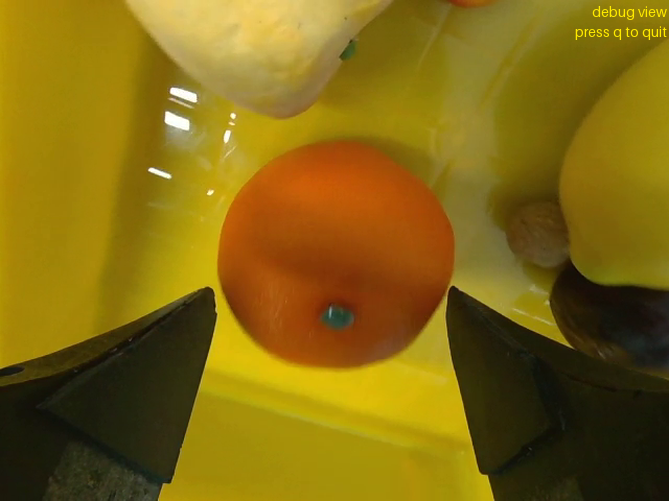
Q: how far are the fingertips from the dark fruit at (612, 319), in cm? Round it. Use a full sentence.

The Euclidean distance from the gripper fingertips to the dark fruit at (612, 319) is 10 centimetres.

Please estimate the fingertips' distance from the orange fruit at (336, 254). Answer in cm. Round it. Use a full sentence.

The straight-line distance between the gripper tips and the orange fruit at (336, 254) is 4 centimetres.

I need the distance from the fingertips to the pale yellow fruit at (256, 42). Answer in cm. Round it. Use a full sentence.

The straight-line distance between the gripper tips and the pale yellow fruit at (256, 42) is 9 centimetres.

